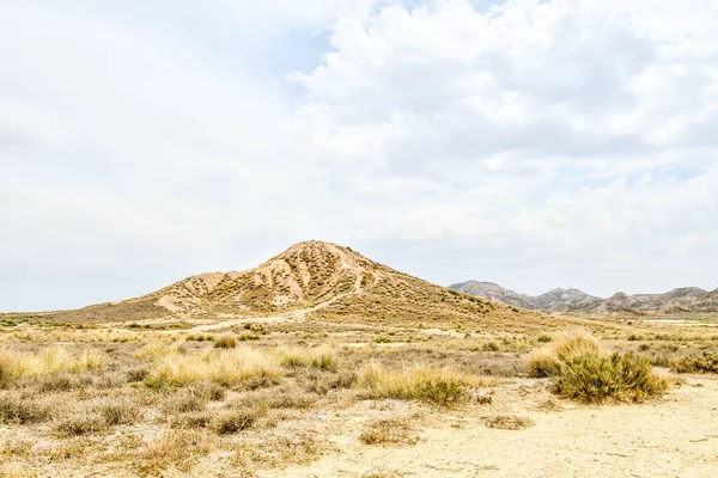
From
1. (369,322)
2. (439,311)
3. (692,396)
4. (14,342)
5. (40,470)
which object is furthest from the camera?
(439,311)

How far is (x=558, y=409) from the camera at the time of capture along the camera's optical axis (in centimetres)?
958

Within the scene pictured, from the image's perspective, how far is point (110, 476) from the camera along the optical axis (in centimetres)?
587

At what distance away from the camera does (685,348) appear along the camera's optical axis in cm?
2088

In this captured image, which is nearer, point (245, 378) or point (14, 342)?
point (245, 378)

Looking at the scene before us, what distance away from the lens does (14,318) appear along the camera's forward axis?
65000 mm

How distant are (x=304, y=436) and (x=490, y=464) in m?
2.96

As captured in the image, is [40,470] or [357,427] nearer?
[40,470]

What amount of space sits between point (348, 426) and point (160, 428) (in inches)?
127

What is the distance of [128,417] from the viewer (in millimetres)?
8320

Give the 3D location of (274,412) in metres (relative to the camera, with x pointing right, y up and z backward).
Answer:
(-1.65, -3.40, -9.05)

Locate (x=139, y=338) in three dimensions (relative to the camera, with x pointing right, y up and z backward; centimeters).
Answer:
(-1404, -639, -2966)

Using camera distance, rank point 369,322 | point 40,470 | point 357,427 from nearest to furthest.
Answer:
point 40,470
point 357,427
point 369,322

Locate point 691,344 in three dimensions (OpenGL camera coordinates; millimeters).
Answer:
(16891, -5387, -23594)

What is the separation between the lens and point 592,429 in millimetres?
7949

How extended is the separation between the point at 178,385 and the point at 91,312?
225ft

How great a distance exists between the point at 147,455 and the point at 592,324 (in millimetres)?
64036

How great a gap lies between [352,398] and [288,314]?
5476 cm

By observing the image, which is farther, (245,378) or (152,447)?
(245,378)

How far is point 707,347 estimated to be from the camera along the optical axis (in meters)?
21.7

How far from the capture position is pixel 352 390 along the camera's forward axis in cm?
1113

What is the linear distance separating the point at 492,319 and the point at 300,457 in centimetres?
6003

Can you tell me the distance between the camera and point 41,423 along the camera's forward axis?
27.1 ft
